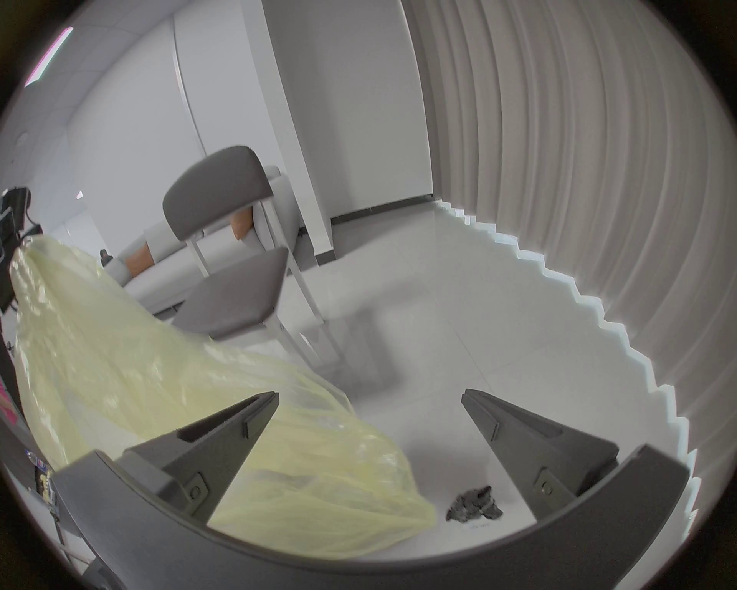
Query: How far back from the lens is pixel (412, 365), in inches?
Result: Looks like 26.9 inches.
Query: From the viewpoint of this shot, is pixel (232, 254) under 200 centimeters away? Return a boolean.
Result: true
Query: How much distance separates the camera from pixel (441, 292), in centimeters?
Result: Looks like 92.7 centimeters.
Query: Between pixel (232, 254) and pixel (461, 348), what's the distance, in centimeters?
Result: Around 138.3 centimeters.
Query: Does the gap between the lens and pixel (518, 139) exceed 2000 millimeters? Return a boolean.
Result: false
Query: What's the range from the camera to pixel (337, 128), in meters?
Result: About 1.416 meters from the camera.
